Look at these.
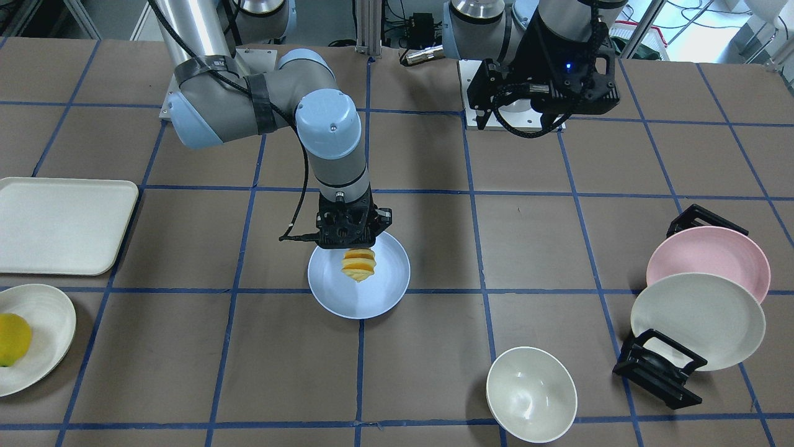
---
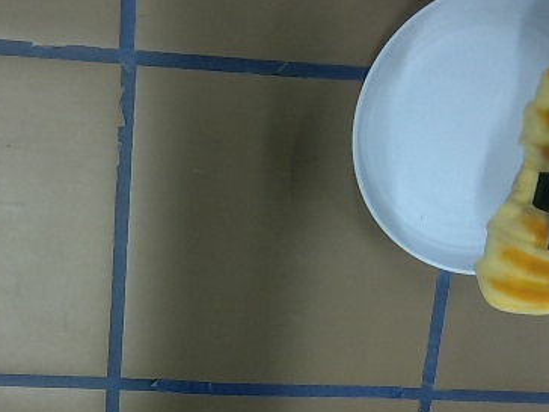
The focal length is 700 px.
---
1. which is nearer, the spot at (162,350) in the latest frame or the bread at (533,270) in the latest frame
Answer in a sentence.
That's the bread at (533,270) in the latest frame.
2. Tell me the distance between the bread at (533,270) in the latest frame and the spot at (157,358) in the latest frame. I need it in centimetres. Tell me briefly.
Approximately 27.2 centimeters.
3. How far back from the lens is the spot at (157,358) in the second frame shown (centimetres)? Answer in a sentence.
I'd estimate 51.3 centimeters.
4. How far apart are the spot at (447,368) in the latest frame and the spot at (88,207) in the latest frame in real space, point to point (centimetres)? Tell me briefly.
Close to 30.1 centimeters.
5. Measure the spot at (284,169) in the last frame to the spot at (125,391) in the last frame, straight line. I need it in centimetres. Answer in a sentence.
That's roughly 20.4 centimeters.
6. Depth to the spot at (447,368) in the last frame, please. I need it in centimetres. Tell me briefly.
55.4 centimeters.
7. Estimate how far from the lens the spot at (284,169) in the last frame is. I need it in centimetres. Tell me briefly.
50.0 centimeters or so.
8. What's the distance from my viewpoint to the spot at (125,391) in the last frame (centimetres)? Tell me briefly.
Roughly 51.4 centimeters.
